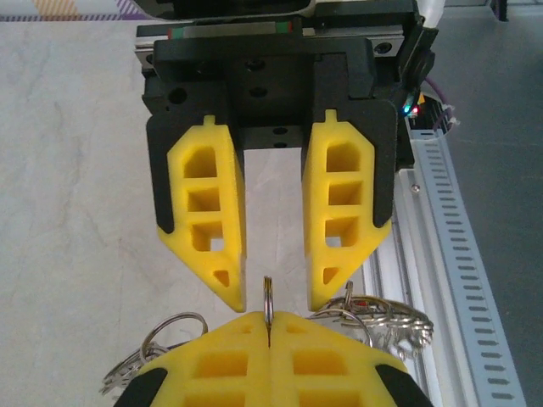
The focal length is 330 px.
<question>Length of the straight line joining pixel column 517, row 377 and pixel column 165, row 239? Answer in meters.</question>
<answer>About 0.358m.</answer>
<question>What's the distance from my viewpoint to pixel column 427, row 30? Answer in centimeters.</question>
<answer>Its depth is about 33.9cm.</answer>
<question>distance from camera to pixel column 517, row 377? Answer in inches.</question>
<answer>That's 11.9in.</answer>
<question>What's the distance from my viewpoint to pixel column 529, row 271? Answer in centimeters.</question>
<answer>Depth: 35.2cm.</answer>
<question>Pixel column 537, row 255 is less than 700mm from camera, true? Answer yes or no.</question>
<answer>Yes</answer>
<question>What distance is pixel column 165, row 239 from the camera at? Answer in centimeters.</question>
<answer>The camera is 10.6cm from pixel column 165, row 239.</answer>
